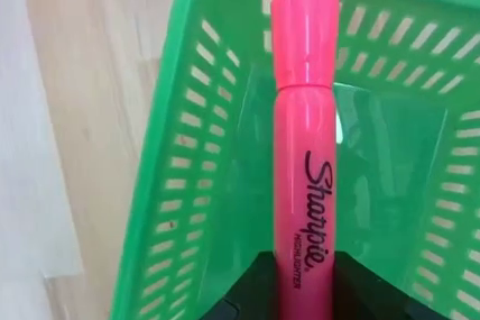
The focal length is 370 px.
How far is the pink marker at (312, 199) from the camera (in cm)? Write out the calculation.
Real size ≈ 1.5 cm
Edge pixels: (274, 199), (334, 199)
Size in pixels = 334 − 274 = 60 px
Distance = focal length × real size / size in pixels = 370 × 1.5 / 60 = 9.2 cm
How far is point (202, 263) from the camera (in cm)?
15.5
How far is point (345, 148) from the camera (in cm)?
15.3
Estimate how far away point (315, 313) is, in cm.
9.0
